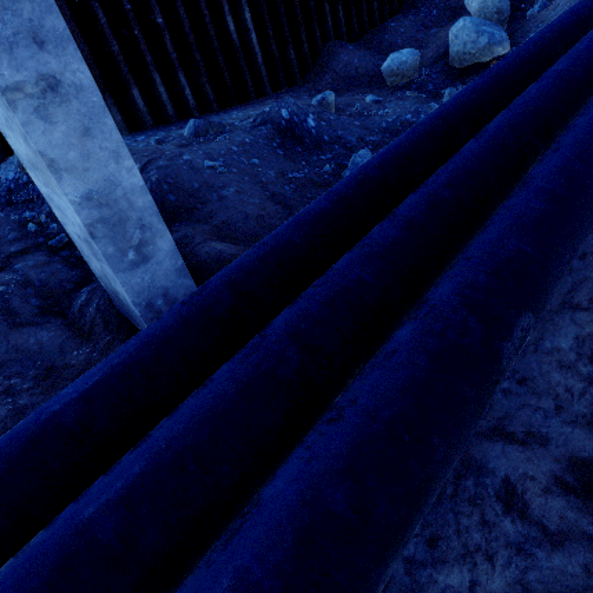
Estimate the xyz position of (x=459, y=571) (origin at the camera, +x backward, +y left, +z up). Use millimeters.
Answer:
(-3382, -1243, -2073)

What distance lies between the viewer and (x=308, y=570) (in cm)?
177

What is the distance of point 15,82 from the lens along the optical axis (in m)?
2.98

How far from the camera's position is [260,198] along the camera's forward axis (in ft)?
19.5

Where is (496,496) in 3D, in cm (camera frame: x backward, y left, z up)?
(-367, -168, -166)

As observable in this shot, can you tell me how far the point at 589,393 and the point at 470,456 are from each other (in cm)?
149

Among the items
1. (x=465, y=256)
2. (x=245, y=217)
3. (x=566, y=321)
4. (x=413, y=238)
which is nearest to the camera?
(x=465, y=256)

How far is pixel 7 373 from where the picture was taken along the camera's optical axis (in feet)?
14.5

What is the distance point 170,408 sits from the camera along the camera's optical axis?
3001 mm

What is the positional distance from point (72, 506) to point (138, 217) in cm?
234

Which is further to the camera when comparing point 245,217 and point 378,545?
point 245,217

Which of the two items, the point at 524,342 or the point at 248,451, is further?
the point at 524,342

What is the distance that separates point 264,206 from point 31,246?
9.05 ft

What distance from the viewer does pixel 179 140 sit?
22.0 feet

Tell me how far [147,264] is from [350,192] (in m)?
1.96

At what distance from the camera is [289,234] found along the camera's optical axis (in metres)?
3.72

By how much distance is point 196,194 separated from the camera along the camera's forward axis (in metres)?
5.74

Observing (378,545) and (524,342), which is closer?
(378,545)

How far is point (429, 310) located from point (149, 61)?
7.56m

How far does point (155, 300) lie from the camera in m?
4.21

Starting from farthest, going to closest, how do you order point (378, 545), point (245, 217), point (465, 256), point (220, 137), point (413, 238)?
point (220, 137)
point (245, 217)
point (413, 238)
point (465, 256)
point (378, 545)

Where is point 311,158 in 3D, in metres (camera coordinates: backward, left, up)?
(-6.85, -0.25, 2.19)

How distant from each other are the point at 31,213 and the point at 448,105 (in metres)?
5.11
